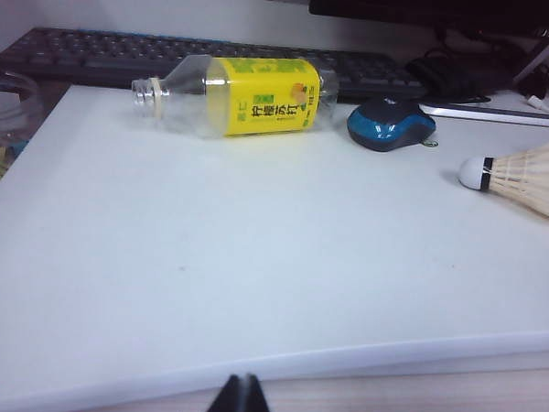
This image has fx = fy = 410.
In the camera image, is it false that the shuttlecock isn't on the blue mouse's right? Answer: yes
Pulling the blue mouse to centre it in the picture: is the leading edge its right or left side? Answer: left
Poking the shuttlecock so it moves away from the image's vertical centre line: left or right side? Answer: left
